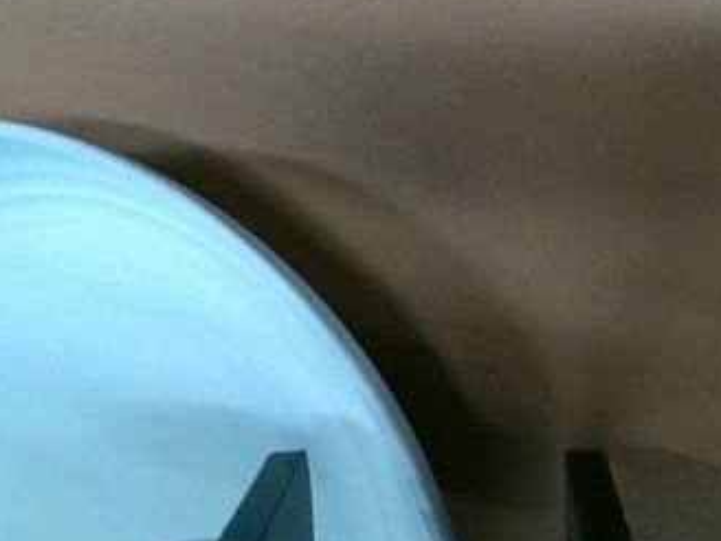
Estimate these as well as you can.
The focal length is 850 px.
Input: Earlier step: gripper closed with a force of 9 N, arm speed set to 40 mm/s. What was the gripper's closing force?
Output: 9 N.
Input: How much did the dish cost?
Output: Can't tell from the photo.
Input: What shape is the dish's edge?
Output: Curved, as if round.
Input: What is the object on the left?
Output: It is a light blue plate or shallow dish, partly in view.
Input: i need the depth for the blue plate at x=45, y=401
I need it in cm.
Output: 22.2cm
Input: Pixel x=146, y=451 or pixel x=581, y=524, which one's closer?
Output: pixel x=581, y=524
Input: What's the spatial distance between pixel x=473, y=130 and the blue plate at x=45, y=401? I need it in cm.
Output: 12.9cm
